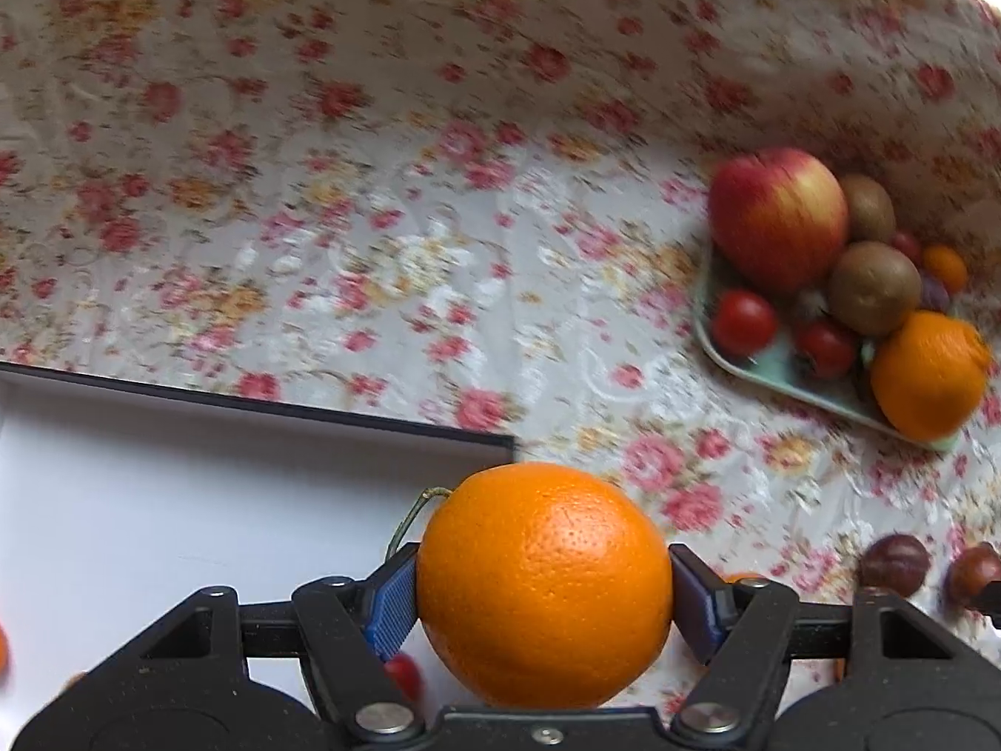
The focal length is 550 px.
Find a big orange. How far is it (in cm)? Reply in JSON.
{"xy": [544, 583], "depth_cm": 10.7}
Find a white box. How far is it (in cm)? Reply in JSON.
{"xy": [174, 491], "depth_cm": 21.1}
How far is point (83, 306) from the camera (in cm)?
23.8
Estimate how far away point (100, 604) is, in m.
0.189
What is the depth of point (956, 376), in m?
0.209
